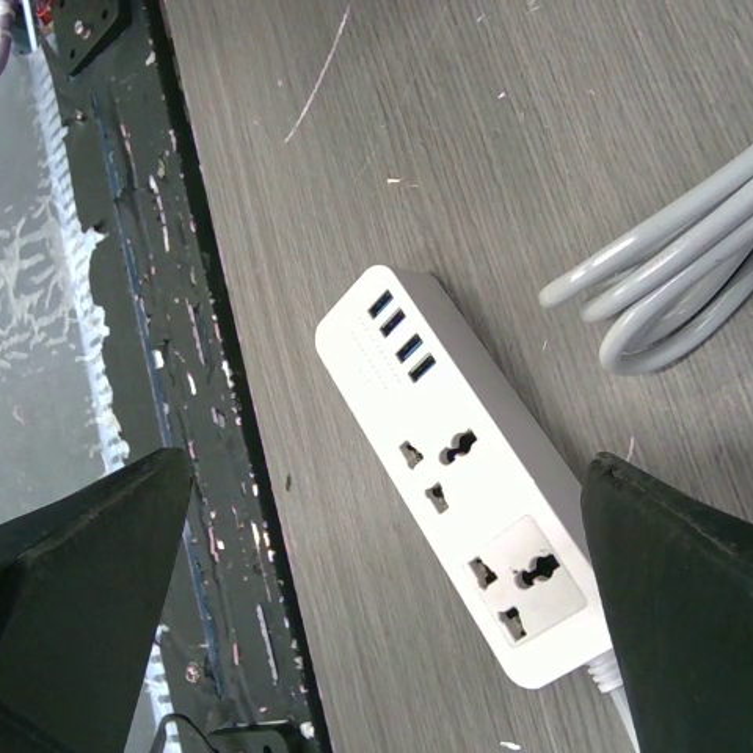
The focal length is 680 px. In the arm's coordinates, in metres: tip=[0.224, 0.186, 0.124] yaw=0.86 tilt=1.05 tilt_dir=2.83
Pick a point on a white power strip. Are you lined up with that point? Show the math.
White power strip: pixel (477, 469)
Spot straight below the gripper: (560, 448)
Error right in the picture ≈ -0.021 m
Error up in the picture ≈ -0.006 m
Picture right, in the arm's axes = (cos(yaw), sin(yaw)) = (cos(0.86), sin(0.86)) = (0.652, 0.758)
Picture up, in the arm's axes = (-sin(yaw), cos(yaw)) = (-0.758, 0.652)
Move = error right · picture right + error up · picture up = -0.021 · (0.652, 0.758) + (-0.006) · (-0.758, 0.652) = (-0.009, -0.020) m
New position = tip + move = (0.224, 0.186) + (-0.009, -0.020) = (0.215, 0.166) m
Distance to move = √((-0.009)² + (-0.020)²) = 0.022 m
Lined up (within 0.02 m)? 0.022 ≥ 0.02, so no
